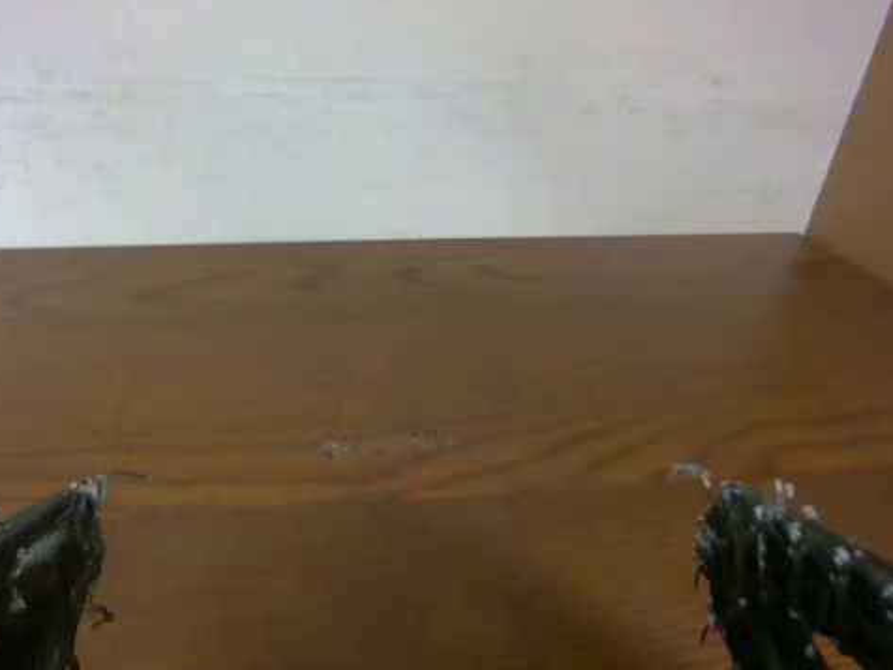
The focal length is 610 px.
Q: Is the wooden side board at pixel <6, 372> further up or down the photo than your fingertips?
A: up
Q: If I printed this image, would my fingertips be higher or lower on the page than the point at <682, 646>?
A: higher
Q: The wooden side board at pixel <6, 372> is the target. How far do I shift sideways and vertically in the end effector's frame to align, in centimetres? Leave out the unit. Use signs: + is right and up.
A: [-26.7, -13.1]
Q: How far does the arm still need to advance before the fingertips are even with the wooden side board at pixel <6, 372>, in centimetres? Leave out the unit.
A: 29.7
